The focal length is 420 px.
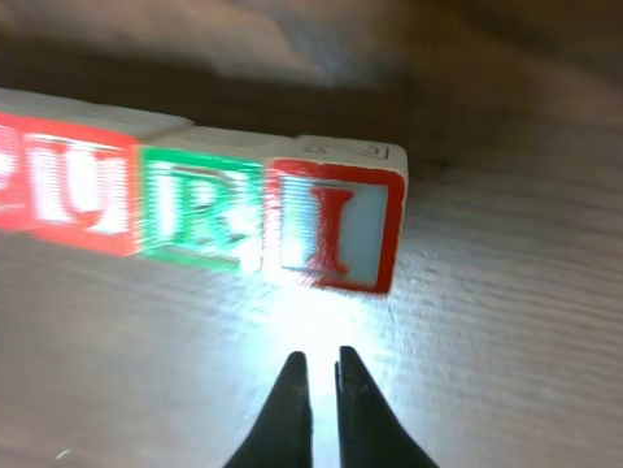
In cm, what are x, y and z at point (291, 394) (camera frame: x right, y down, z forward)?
(-0.3, 2.8, 7.3)

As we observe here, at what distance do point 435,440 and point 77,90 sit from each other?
0.16m

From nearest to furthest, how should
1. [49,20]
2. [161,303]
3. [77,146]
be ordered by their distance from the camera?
[77,146], [49,20], [161,303]

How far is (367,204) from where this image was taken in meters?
0.09

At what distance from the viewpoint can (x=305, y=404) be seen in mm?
71

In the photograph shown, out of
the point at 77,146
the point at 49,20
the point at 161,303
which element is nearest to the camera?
the point at 77,146

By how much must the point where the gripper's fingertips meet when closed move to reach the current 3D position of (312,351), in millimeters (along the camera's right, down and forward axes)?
(1, 5, 46)

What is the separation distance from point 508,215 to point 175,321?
0.368 feet

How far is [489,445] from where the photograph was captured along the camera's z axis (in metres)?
0.14

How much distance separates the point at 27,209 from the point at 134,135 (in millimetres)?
37

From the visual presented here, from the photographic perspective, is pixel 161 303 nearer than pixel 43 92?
No

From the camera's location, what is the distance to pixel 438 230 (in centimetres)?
11.7

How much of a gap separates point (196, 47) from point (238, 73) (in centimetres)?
1.3

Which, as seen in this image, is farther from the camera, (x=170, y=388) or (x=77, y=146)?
(x=170, y=388)

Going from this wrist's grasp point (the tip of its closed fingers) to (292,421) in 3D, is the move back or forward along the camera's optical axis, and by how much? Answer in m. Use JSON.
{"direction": "back", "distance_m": 0.030}

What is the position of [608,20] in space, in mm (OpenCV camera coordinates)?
(66, -47, 93)

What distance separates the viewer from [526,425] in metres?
0.14

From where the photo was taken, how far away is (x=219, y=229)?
9.6cm

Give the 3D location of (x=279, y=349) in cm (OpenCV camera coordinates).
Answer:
(-1.1, 3.9, 14.3)

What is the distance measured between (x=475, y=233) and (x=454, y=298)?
2.1 cm

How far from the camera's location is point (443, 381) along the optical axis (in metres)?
0.14

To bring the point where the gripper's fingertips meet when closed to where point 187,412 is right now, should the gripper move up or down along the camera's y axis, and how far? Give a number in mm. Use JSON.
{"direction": "down", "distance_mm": 35}

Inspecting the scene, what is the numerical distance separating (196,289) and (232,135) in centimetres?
5.7

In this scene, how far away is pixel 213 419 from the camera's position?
16.2 centimetres

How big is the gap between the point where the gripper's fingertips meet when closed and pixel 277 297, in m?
0.04

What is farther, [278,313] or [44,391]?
[44,391]

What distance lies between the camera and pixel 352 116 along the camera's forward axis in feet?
0.36
